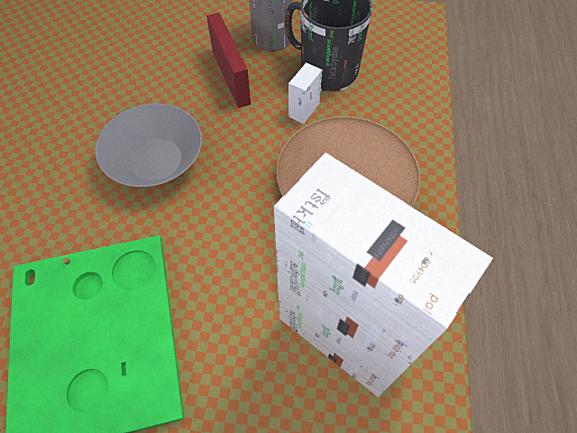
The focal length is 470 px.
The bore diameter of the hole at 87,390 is 43 mm.
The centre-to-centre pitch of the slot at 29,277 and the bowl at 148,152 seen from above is 214 mm.
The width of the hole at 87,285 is 34 mm.
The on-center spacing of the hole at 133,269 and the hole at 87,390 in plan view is 138 mm.
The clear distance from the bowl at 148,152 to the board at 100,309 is 61 mm.
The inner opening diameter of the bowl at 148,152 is 134 mm.
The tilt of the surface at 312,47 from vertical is 2 deg.
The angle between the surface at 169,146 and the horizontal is 1 deg.
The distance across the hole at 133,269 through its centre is 51 mm.
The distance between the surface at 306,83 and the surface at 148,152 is 235 mm.
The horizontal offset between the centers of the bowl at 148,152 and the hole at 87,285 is 193 mm.
